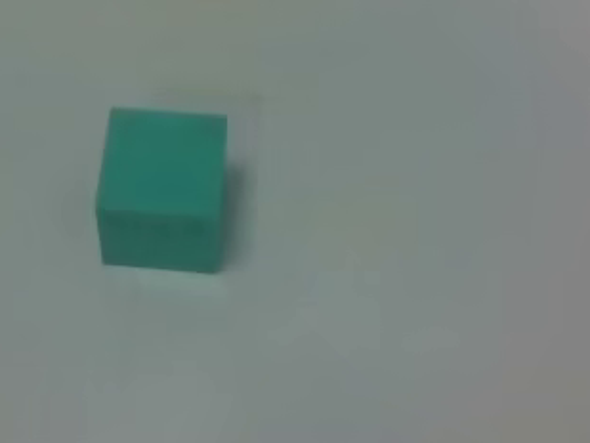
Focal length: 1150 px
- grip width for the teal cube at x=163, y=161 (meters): 0.041
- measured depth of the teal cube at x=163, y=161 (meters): 0.375
